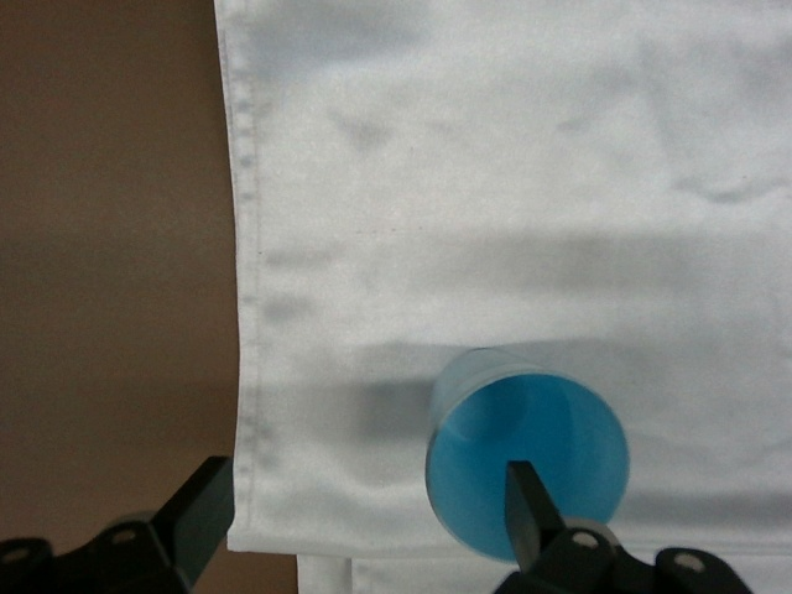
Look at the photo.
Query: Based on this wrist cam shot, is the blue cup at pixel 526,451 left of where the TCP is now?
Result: no
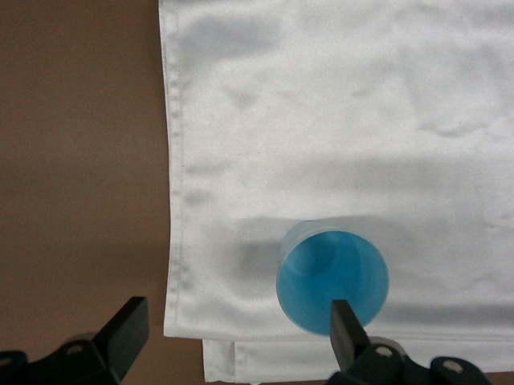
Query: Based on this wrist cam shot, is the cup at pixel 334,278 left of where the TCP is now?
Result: no
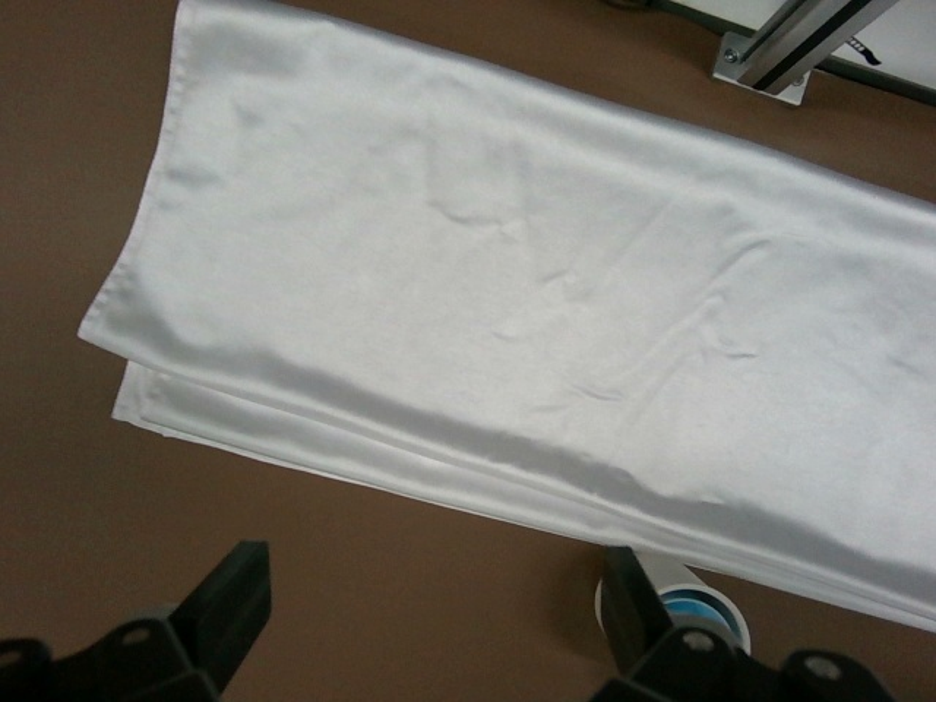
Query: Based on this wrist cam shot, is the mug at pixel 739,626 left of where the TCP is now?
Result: no
